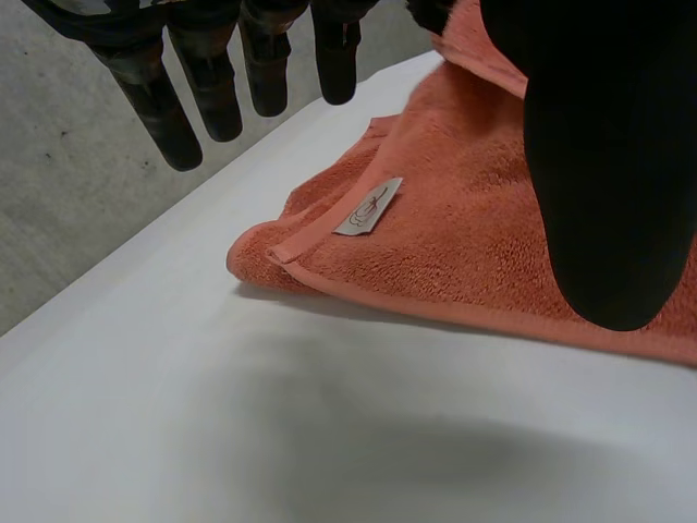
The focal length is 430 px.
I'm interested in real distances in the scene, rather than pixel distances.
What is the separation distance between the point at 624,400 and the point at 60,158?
2.278 ft

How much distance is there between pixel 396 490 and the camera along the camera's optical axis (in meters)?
0.15

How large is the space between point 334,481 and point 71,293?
52.7 centimetres

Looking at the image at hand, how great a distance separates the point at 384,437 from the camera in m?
0.16

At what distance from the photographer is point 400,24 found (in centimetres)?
126.3

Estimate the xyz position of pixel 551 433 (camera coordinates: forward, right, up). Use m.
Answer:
(0.142, 0.068, -0.056)

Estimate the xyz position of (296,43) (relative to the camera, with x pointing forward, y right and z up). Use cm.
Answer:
(94.5, -11.7, 49.4)

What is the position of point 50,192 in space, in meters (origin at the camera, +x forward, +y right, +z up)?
(0.579, -0.409, 0.100)

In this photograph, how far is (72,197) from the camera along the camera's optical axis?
0.60m

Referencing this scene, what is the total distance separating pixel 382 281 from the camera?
0.22 meters

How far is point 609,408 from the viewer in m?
0.14

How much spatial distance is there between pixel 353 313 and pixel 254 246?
0.09 m

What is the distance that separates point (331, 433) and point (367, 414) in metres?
0.02

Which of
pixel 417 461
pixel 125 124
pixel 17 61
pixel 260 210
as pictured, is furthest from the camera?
pixel 125 124

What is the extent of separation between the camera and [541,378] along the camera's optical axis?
0.16 m

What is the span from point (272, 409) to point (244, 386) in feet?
0.10

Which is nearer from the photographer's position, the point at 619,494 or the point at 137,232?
the point at 619,494

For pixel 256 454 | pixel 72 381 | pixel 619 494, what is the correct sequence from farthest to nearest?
pixel 72 381
pixel 256 454
pixel 619 494

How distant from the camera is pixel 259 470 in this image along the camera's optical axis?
17.5 centimetres

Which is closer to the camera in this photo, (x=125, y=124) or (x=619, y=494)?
(x=619, y=494)

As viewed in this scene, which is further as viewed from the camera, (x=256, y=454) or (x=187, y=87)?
(x=187, y=87)

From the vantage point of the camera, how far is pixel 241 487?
0.17 m

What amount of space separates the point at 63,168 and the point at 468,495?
0.67m
